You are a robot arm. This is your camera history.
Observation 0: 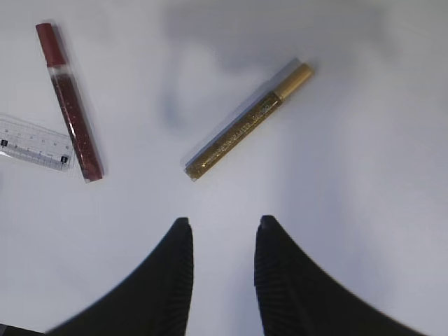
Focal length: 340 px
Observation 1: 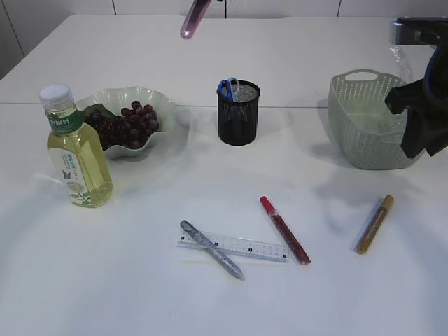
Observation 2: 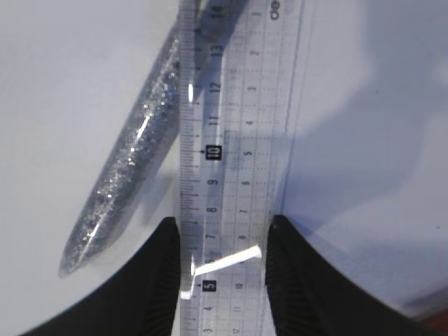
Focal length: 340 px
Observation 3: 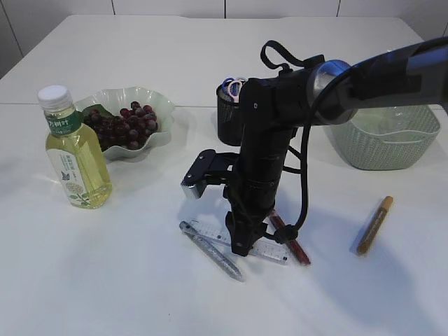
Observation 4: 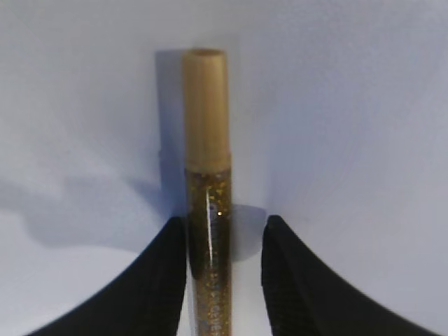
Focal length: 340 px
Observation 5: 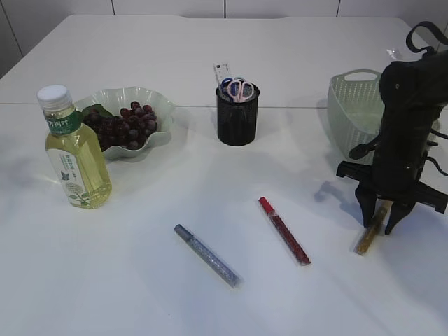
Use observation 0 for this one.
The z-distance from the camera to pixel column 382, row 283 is 0.31 metres.
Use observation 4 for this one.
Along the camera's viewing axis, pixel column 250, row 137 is 0.11 metres out.
